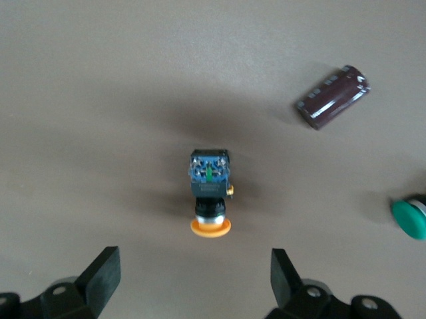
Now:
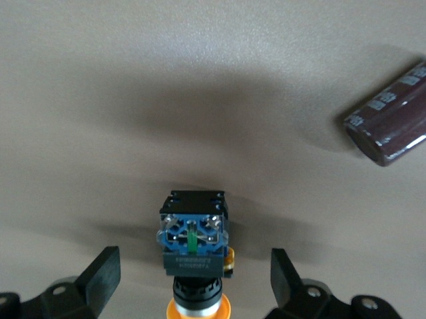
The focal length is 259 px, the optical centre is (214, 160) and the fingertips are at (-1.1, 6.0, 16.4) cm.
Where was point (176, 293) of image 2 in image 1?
[197, 210]
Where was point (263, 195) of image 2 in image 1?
[251, 151]
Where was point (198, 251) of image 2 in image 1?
[212, 180]
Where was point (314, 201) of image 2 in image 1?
[282, 156]
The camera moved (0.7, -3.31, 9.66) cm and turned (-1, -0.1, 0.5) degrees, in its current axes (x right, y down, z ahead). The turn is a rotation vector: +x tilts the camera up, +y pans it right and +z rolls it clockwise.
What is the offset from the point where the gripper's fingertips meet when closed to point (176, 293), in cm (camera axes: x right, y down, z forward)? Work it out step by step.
Match in image 1: (197, 210)
Lens distortion: small
Corrected for the turn = (197, 210) rotated by (1, 0.1, -0.5) degrees = (198, 205)
Parallax in y = 205 − 293 = -88 px
Pixels from centre = 205 − 160 = 45 px
Depth = (focal length × move down − pixels from centre × move ahead) / parallax = (259 × (-3.31) − 45 × 9.66) / (-88) = (-857.29 − 434.7) / (-88) = -1291.99 / (-88) = 14.7 cm
Right of the camera = (x − centre x) × depth / focal length = (176 − 214) × 14.7 / 259 = -2.2 cm
Down from the camera = (y − centre y) × depth / focal length = (293 − 160) × 14.7 / 259 = 7.5 cm
Offset = (right, down, depth) − fingertips = (-2.2, 7.5, 14.7) − (-1.1, 6.0, 16.4) = (-1.1, 1.5, -1.7) cm
Between the fingers? maybe
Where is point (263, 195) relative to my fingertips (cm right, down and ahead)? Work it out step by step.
Match in image 1: (251, 151)
Lens distortion: small
Corrected for the turn = (251, 151) rotated by (1, 0.1, -0.5) degrees = (251, 146)
Parallax in y = 146 − 195 = -49 px
Pixels from centre = 146 − 160 = -14 px
Depth = (focal length × move down − pixels from centre × move ahead) / parallax = (259 × (-3.31) − (-14) × 9.66) / (-49) = (-857.29 − (-135.24)) / (-49) = -722.05 / (-49) = 14.7 cm
Right of the camera = (x − centre x) × depth / focal length = (263 − 214) × 14.7 / 259 = 2.8 cm
Down from the camera = (y − centre y) × depth / focal length = (195 − 160) × 14.7 / 259 = 2.0 cm
Offset = (right, down, depth) − fingertips = (2.8, 2.0, 14.7) − (-1.1, 6.0, 16.4) = (3.9, -4.0, -1.7) cm
Between the fingers? no
